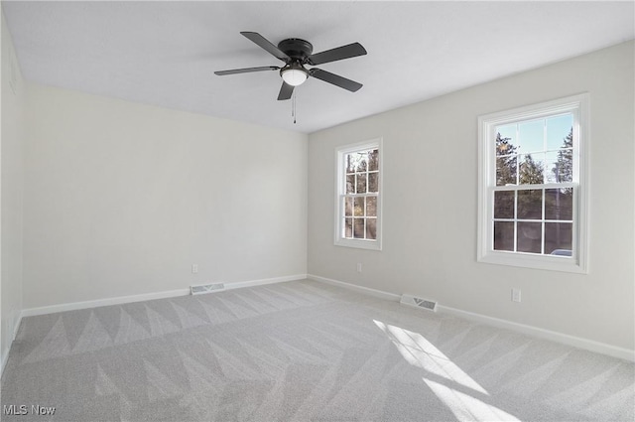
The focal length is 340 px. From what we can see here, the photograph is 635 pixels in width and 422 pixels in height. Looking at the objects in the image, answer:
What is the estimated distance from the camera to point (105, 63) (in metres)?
3.24

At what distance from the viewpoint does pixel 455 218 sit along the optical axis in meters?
3.97

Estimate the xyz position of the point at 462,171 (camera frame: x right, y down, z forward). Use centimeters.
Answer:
(169, -46, 391)

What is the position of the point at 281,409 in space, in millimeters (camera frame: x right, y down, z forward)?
(-223, 1222, 2068)

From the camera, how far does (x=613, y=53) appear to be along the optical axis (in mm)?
2871

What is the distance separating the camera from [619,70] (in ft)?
9.34

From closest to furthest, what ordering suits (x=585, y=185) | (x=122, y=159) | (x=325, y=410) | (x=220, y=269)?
1. (x=325, y=410)
2. (x=585, y=185)
3. (x=122, y=159)
4. (x=220, y=269)

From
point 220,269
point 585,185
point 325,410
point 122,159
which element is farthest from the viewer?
point 220,269

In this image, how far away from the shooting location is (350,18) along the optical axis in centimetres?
248

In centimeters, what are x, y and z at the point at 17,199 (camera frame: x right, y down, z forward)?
(-297, -12, 332)

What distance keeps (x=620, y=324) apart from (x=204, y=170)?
5.03 meters

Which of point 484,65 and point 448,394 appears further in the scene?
point 484,65

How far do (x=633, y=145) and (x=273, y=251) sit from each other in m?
4.66

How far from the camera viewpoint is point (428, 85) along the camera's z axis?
378cm

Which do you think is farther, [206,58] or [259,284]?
[259,284]

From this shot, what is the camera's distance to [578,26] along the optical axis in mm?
2572

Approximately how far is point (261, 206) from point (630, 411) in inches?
187

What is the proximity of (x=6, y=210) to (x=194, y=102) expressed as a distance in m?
2.42

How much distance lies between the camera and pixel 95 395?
7.23 feet

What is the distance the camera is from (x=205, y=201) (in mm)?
5047

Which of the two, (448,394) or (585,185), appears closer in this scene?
(448,394)

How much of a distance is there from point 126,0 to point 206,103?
2198mm

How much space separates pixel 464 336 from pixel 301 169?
3.86 m
